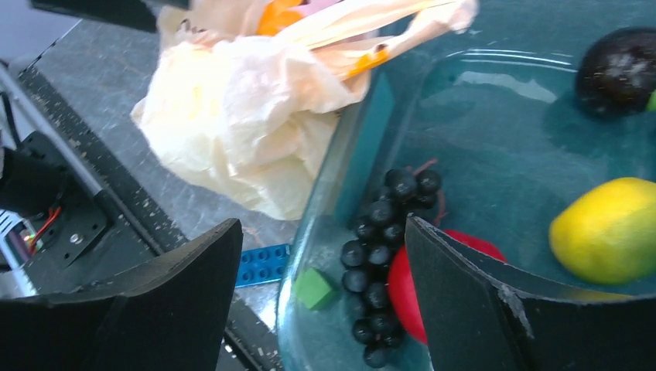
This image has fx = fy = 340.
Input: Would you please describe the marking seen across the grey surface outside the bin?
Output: Dark and light speckles
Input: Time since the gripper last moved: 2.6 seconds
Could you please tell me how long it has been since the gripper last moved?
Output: 2.6 seconds
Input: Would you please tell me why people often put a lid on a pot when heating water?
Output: A lid keeps the heat in, so the water boils faster.
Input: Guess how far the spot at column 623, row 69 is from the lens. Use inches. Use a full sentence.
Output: From the viewpoint of this photo, the spot at column 623, row 69 is 9 inches away.
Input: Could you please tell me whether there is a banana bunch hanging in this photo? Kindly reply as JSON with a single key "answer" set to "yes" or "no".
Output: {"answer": "no"}
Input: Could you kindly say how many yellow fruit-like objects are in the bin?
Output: There is one yellow fruit-like object in the bin.
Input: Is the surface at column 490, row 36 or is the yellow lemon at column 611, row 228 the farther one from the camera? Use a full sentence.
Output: Between the yellow lemon at column 611, row 228 and the surface at column 490, row 36, the one that lies farther from the camera is the surface at column 490, row 36.
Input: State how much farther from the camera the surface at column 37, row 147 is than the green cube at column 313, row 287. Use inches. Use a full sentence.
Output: Relative to the green cube at column 313, row 287, the surface at column 37, row 147 is further back by 6 inches.
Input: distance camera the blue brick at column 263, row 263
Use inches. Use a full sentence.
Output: In camera coordinates, the blue brick at column 263, row 263 has a depth of 12 inches.
